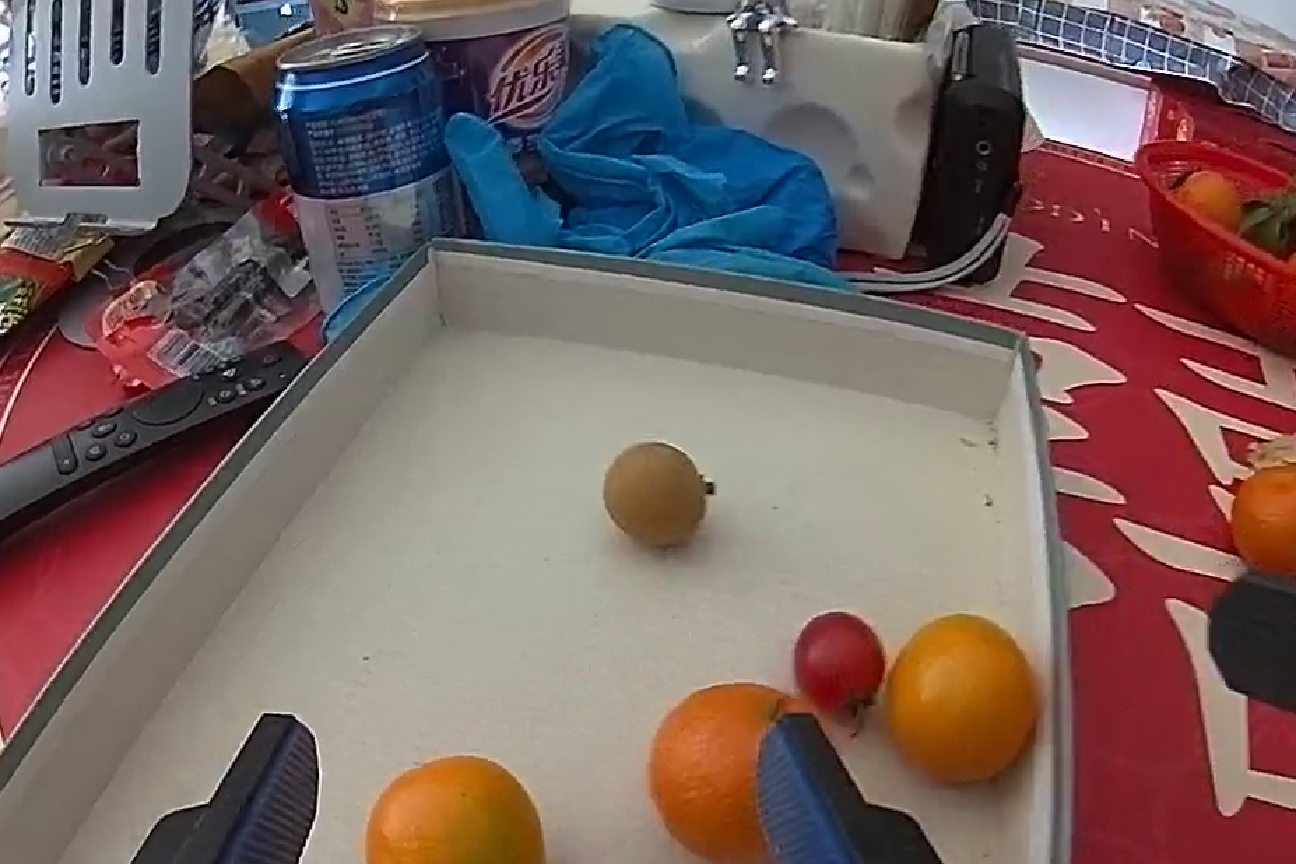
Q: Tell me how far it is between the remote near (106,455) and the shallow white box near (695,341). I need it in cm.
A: 20.4 cm
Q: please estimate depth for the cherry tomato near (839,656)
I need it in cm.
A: 17.7 cm
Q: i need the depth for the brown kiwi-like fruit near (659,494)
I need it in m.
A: 0.215 m
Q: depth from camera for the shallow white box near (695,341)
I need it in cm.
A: 28.4 cm
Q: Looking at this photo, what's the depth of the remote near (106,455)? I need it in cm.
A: 26.7 cm
